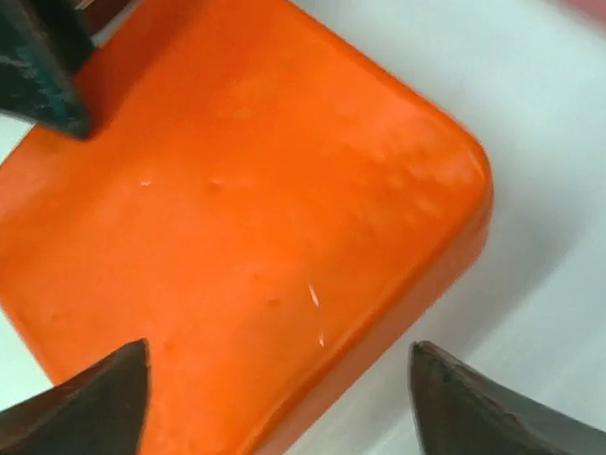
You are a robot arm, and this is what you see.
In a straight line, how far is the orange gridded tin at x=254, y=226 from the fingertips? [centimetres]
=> 6.9
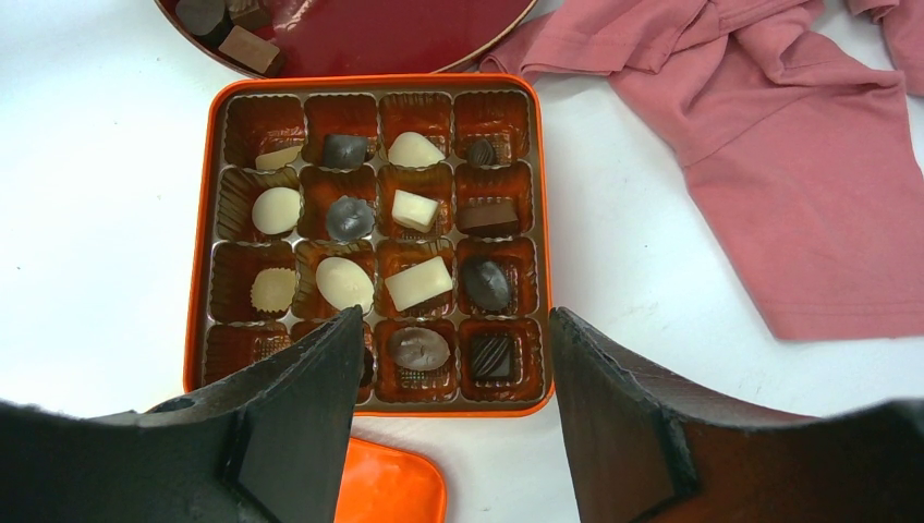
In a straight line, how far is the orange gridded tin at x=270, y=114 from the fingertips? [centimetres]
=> 20.0
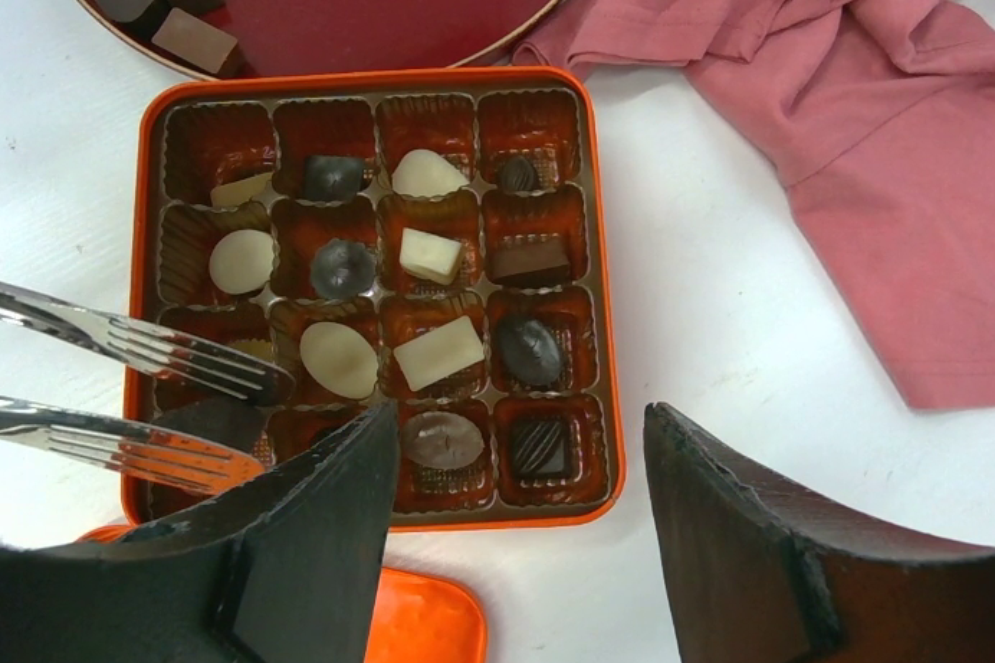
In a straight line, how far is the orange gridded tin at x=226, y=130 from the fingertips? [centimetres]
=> 20.7
